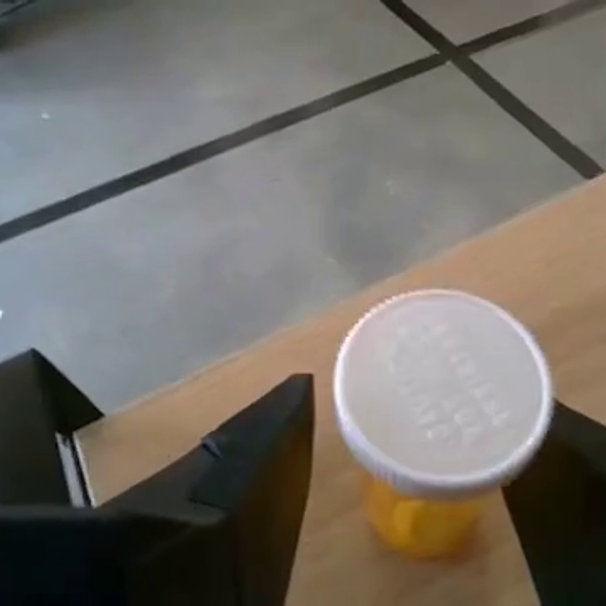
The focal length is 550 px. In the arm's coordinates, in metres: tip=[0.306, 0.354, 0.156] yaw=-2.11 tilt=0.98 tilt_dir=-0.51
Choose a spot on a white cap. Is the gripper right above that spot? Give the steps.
White cap: at (443, 386)
Spot straight below the gripper: (412, 402)
Error right in the picture ~ 0.003 m
Error up in the picture ~ -0.016 m (measured in the arm's xy plane; from this camera angle, the point appears above the landing spot)
Picture right, in the arm's axes = (cos(yaw), sin(yaw)) = (cos(-2.11), sin(-2.11)) = (-0.513, -0.858)
Picture up, in the arm's axes = (-sin(yaw), cos(yaw)) = (0.858, -0.513)
Move = error right * picture right + error up * picture up = 0.003 * (-0.513, -0.858) + (-0.016) * (0.858, -0.513) = (-0.015, 0.006) m
Goal = tip + move = (0.306, 0.354) + (-0.015, 0.006) = (0.291, 0.360) m
Length of the move = sqrt((-0.015)**2 + 0.006**2) = 0.016 m
Lined up (within 0.02 m)? 0.016 < 0.02, so yes
